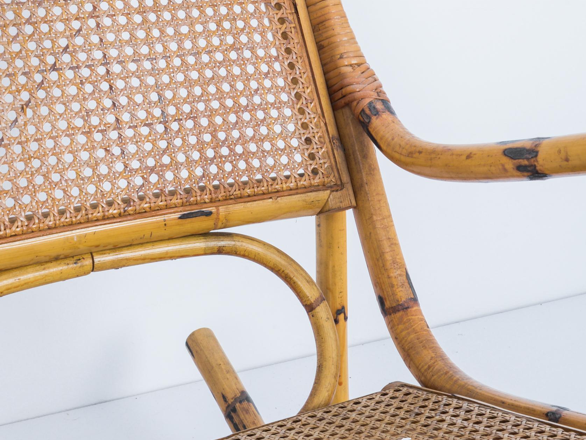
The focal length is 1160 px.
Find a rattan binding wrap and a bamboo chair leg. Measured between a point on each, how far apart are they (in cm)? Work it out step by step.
Rattan binding wrap: at (338, 44), depth ≈ 97.9 cm
Bamboo chair leg: at (333, 282), depth ≈ 97.1 cm
Gap in the image plane ≈ 20.0 cm
Depth gap = 97.9 - 97.1 = 0.8 cm
Straight-line distance = sqrt(gap in the image plane^2 + depth gap^2) = sqrt(20.0^2 + 0.8^2) = 20.0 cm
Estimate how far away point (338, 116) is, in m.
0.979
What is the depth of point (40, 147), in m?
0.882
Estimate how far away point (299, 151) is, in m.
0.944
